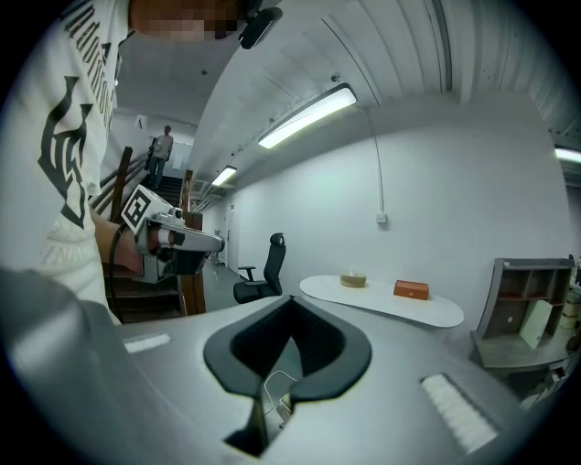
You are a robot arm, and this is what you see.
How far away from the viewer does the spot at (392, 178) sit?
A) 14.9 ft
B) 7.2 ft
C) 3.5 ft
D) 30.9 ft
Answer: C)
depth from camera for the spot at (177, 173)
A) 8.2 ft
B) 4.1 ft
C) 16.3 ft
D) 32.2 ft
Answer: C)
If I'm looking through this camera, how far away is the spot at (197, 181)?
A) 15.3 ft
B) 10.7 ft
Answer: B)
